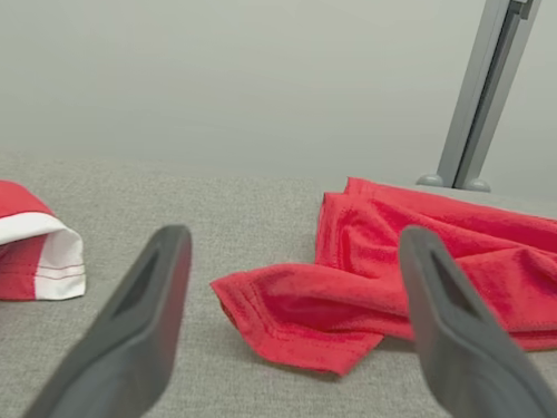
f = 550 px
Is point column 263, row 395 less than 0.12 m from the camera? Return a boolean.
false

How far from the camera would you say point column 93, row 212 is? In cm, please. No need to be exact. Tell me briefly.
Relative to the camera, point column 93, row 212 sits at a depth of 37 cm.

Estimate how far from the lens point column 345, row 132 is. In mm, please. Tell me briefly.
In camera coordinates, point column 345, row 132 has a depth of 741 mm.

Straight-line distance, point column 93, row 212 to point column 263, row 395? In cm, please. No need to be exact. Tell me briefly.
Between point column 93, row 212 and point column 263, row 395, the distance is 19 cm.

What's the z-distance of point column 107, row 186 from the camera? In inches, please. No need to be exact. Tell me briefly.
In camera coordinates, point column 107, row 186 has a depth of 16 in.

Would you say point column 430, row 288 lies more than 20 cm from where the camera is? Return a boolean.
false

